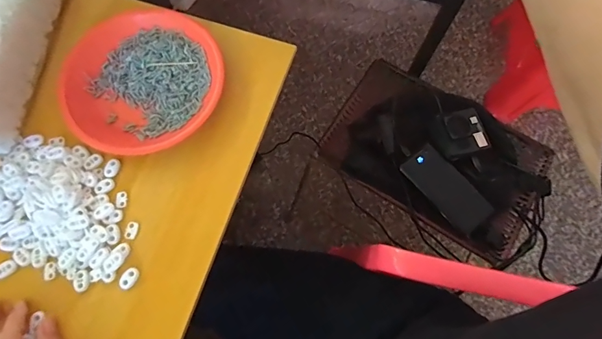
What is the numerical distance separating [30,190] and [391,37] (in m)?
0.97

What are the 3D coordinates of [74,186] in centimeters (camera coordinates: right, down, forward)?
(-25.5, 1.8, 43.2)

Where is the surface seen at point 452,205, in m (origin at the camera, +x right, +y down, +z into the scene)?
(0.244, 0.056, 0.617)

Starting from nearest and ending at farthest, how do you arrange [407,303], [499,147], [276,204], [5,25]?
[5,25] → [407,303] → [499,147] → [276,204]

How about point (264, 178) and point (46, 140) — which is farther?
point (264, 178)

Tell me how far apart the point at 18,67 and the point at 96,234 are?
0.21 meters

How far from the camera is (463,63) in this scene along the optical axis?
1064 millimetres

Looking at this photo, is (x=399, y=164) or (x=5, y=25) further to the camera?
(x=399, y=164)

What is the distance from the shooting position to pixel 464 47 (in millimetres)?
1068

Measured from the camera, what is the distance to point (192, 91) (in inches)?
18.32

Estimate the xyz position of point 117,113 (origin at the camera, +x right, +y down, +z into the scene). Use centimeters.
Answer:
(-22.7, -7.0, 46.8)

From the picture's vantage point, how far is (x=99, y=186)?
0.44 metres

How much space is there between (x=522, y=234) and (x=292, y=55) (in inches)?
18.29

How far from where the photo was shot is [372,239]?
3.089 ft

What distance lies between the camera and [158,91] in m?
0.47

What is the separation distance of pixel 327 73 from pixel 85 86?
71.2cm

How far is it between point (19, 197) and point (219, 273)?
0.27m

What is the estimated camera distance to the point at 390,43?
1.09 m

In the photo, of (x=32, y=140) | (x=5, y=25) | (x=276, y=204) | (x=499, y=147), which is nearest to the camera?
(x=5, y=25)

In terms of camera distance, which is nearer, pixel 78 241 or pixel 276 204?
pixel 78 241

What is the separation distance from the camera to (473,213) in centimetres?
61.6

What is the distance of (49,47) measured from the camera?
48.4cm

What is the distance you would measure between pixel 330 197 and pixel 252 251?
417mm
